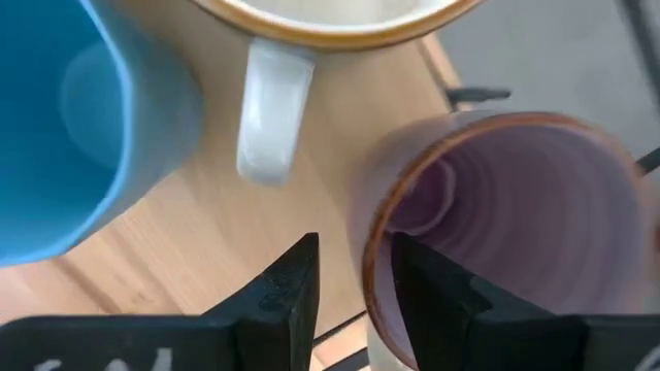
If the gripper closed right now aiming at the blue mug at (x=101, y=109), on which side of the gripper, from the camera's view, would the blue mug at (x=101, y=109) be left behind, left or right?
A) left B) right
A

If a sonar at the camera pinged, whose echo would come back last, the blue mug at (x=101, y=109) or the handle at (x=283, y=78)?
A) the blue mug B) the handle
A

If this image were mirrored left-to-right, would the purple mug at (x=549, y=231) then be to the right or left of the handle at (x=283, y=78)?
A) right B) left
B

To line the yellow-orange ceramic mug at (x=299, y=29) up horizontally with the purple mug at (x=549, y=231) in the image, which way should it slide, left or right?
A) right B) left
A

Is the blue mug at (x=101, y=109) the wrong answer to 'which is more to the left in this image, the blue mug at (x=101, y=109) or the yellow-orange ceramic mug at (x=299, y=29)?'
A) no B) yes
A

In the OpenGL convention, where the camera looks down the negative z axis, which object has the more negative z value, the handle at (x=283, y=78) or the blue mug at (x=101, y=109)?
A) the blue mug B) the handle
A

